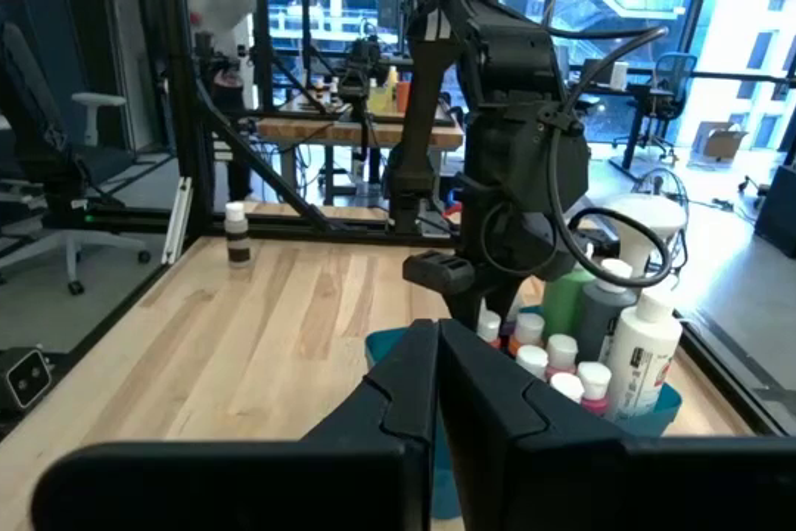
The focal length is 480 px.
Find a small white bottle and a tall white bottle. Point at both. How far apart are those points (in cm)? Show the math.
Small white bottle: at (531, 354), depth: about 41.5 cm
Tall white bottle: at (646, 338), depth: about 39.3 cm
Gap in the image plane: about 9.1 cm
Depth gap = 41.5 - 39.3 = 2.2 cm
Distance = sqrt(gap in the image plane^2 + depth gap^2) = sqrt(9.1^2 + 2.2^2) = 9.4 cm
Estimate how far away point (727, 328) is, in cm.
206.4
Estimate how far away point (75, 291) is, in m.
2.025
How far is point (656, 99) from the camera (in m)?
3.849
